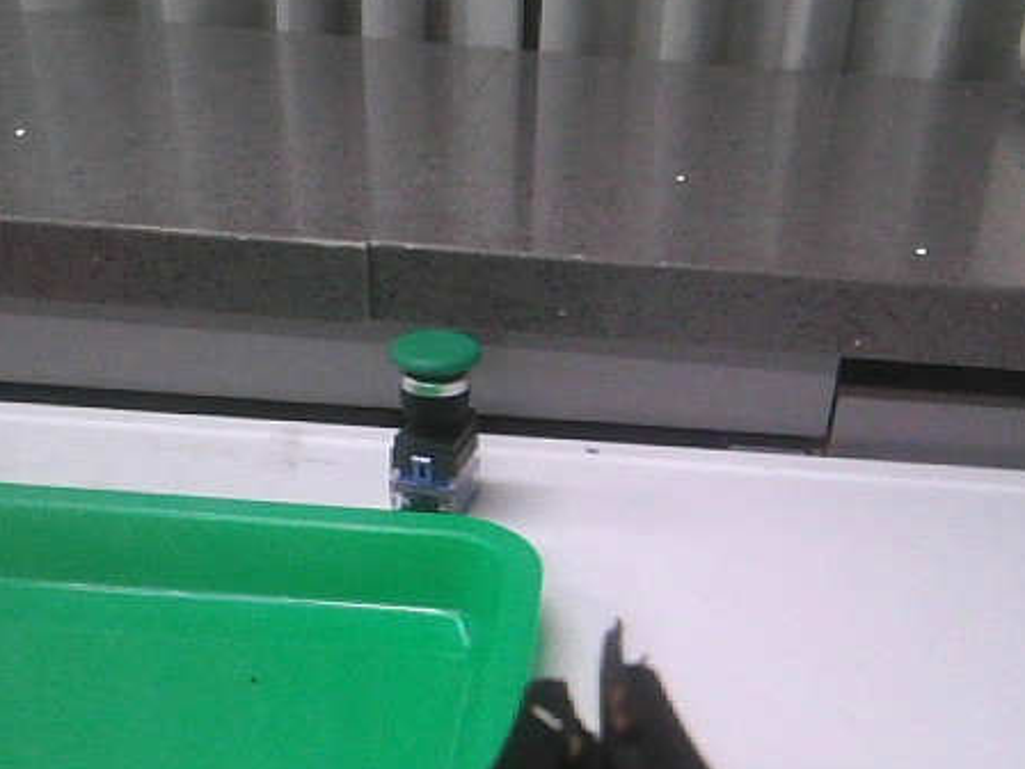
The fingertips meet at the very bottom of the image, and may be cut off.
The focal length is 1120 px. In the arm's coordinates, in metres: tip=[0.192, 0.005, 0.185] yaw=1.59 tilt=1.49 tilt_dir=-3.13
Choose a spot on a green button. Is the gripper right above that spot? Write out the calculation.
Green button: pixel (438, 417)
Spot straight below the gripper: below the picture
Offset right in the picture ≈ -0.058 m
Offset up in the picture ≈ 0.334 m
Picture right, in the arm's axes = (cos(yaw), sin(yaw)) = (cos(1.59), sin(1.59)) = (-0.019, 1.000)
Picture up, in the arm's axes = (-sin(yaw), cos(yaw)) = (-1.000, -0.019)
Move = offset right * picture right + offset up * picture up = -0.058 * (-0.019, 1.000) + 0.334 * (-1.000, -0.019) = (-0.333, -0.064) m
New position = tip + move = (0.192, 0.005) + (-0.333, -0.064) = (-0.141, -0.059) m
Length of the move = sqrt((-0.333)^2 + (-0.064)^2) = 0.339 m
Lined up (within 0.02 m)? 0.339 >= 0.02, so no
